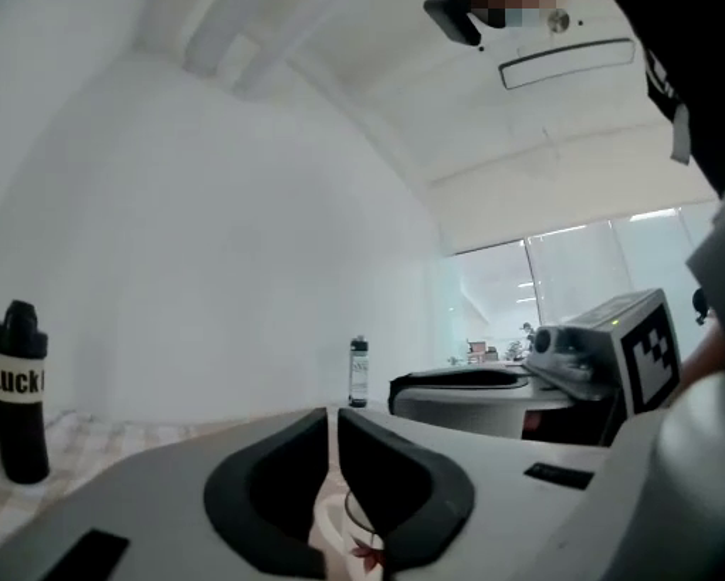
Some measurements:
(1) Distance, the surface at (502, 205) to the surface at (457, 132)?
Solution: 1.022 metres
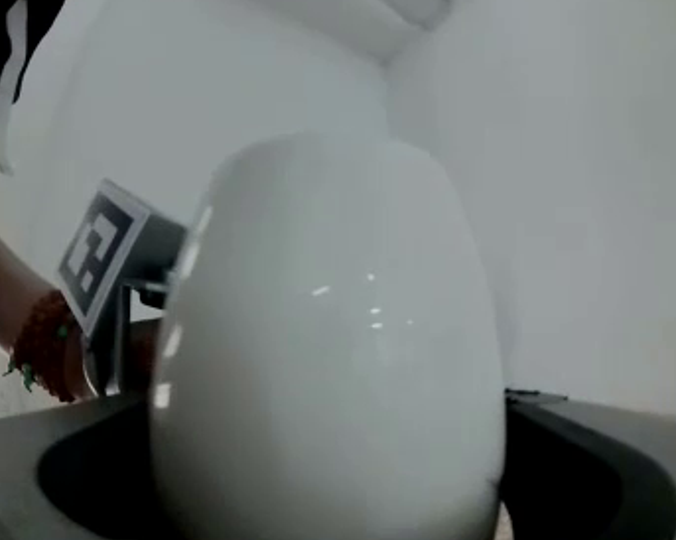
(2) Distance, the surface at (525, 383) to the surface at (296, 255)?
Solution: 0.680 metres
